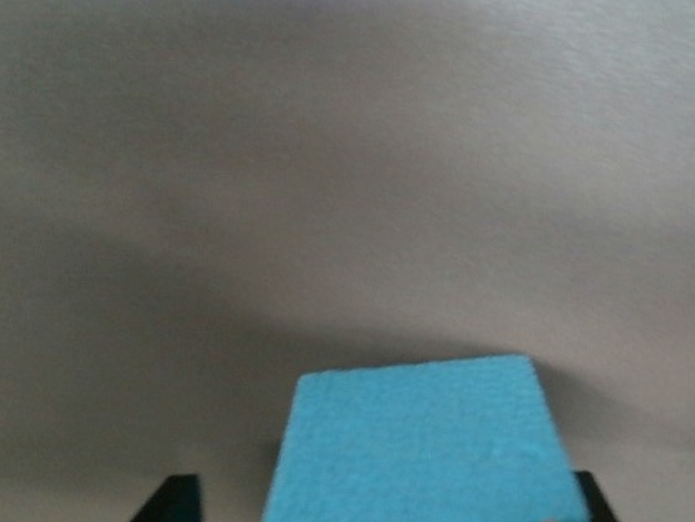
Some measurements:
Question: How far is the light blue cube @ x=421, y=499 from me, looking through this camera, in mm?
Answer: ~119 mm

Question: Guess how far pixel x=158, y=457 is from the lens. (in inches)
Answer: ~6.9 in

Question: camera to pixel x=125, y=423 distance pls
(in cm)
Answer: ~17.3 cm

